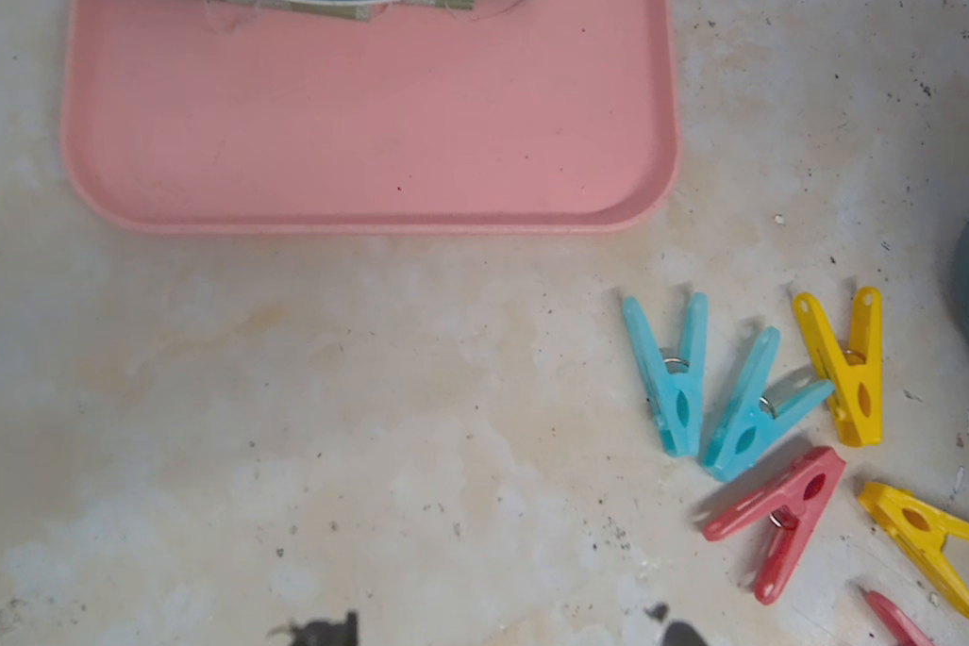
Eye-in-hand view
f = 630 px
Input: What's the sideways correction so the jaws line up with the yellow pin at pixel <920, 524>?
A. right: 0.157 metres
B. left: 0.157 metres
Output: A
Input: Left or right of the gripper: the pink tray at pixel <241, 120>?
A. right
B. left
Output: B
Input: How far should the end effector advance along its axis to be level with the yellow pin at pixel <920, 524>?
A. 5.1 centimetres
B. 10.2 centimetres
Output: B
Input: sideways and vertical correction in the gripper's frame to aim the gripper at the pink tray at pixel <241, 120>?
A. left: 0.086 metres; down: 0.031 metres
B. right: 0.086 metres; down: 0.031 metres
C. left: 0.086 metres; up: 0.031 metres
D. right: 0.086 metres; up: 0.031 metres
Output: C
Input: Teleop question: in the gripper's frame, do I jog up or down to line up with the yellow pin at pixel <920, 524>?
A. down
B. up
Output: A
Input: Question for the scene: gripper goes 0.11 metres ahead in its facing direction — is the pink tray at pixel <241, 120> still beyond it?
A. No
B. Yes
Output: B
